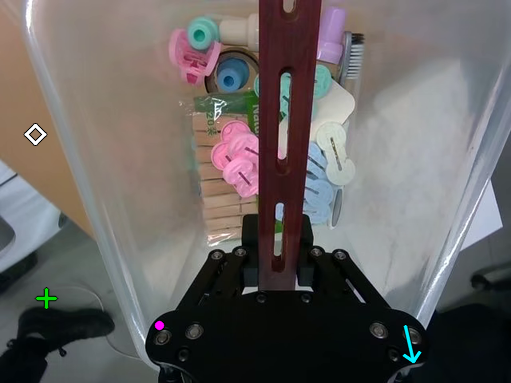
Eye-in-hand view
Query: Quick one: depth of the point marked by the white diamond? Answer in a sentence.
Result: I'd estimate 0.37 metres.
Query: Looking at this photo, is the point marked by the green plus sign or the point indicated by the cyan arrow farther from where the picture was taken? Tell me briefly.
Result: Probably the point marked by the green plus sign.
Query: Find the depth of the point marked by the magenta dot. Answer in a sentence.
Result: The depth is 0.11 metres.
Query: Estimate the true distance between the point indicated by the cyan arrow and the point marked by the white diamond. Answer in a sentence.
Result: My estimate is 0.43 metres.
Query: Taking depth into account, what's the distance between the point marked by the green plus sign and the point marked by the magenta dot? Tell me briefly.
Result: About 1.22 metres, straight-line.
